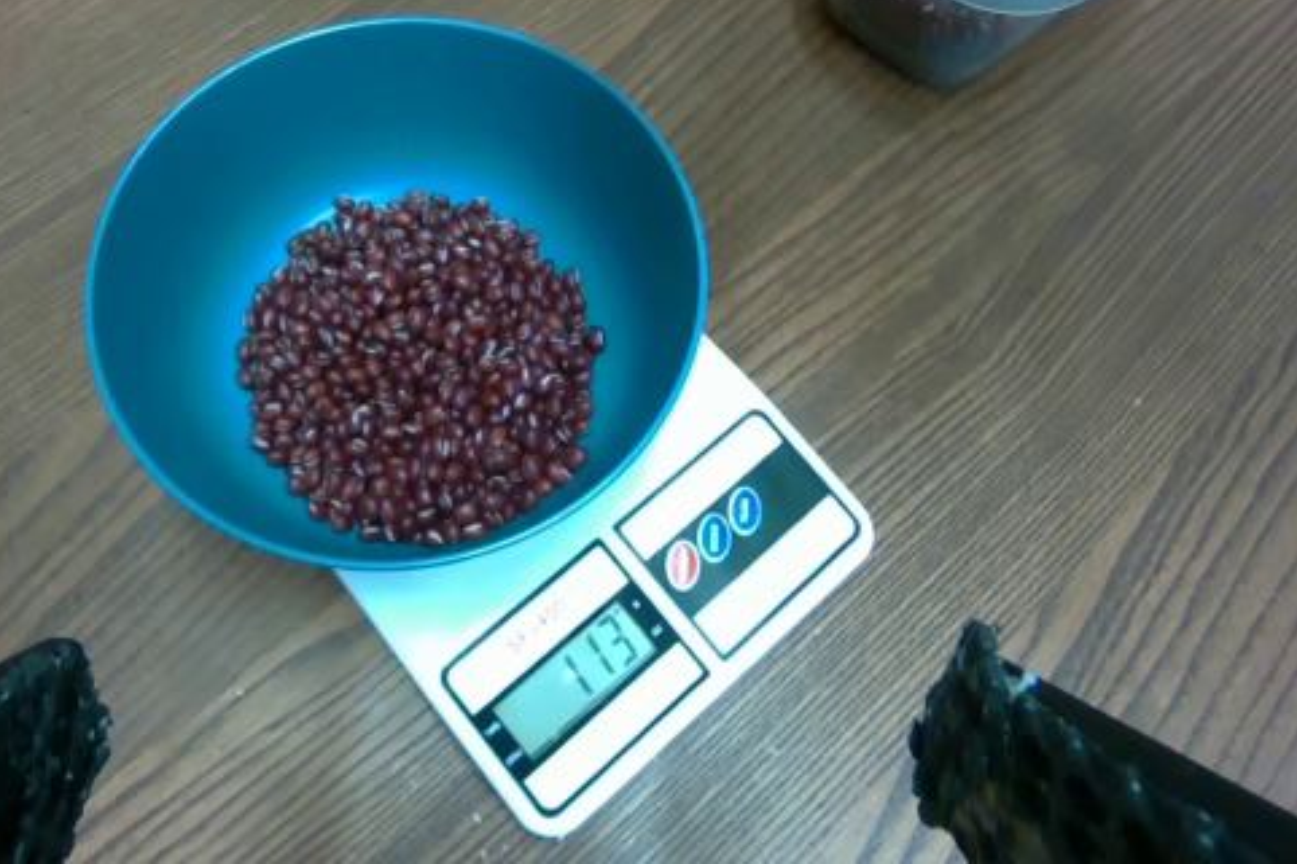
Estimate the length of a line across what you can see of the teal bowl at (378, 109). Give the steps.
Real size ≈ 16.4 cm
Edges: (396, 20), (396, 566)
Apparent size = 566 - 20 = 546 px
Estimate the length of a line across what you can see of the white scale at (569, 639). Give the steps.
Real size ≈ 15.1 cm
Edges: (438, 715), (802, 442)
Apparent size = sqrt((802 - 438)^2 + (715 - 442)^2) = 455 px
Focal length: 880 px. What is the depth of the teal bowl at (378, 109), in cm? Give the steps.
Distance = focal length * real size / apparent size = 880 * 16.4 / 546 = 26.4 cm
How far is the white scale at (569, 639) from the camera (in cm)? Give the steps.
Distance = focal length * real size / apparent size = 880 * 15.1 / 455 = 29.2 cm
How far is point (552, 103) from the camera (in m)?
0.275
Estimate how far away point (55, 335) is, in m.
0.339
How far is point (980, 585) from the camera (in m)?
0.304
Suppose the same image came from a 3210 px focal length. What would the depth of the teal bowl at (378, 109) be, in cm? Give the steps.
Distance = focal length * real size / apparent size = 3210 * 16.4 / 546 = 96.4 cm
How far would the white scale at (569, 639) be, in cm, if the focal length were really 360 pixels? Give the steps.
Distance = focal length * real size / apparent size = 360 * 15.1 / 455 = 11.9 cm
